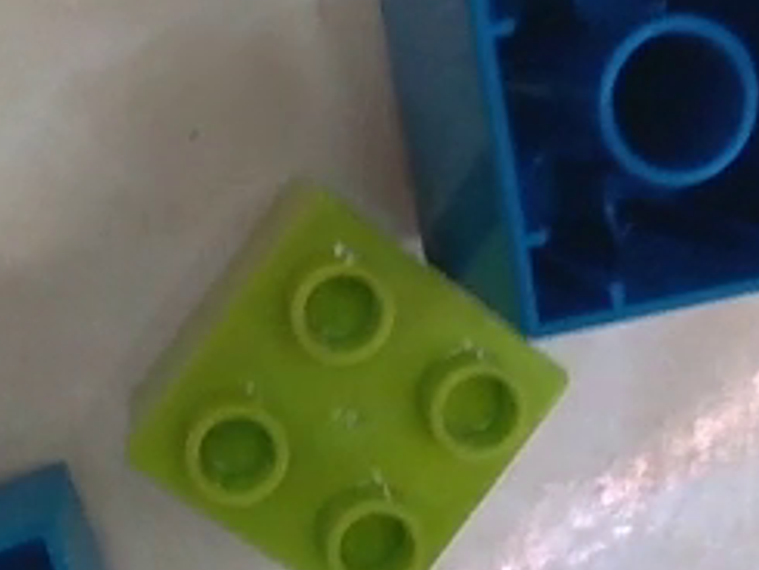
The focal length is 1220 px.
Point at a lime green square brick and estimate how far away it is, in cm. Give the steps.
Pixel: (345, 444)
Endpoints: (240, 535), (438, 273)
Size in the image = sqrt((438 - 240)^2 + (535 - 273)^2) = 328 px
Actual size ≈ 3.1 cm
Distance = focal length * actual size / size in the image = 1220 * 3.1 / 328 = 11.5 cm
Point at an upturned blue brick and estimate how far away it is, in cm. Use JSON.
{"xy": [658, 97], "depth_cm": 10.5}
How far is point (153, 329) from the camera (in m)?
0.132
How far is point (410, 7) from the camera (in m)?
0.114
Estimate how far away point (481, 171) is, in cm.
10.0
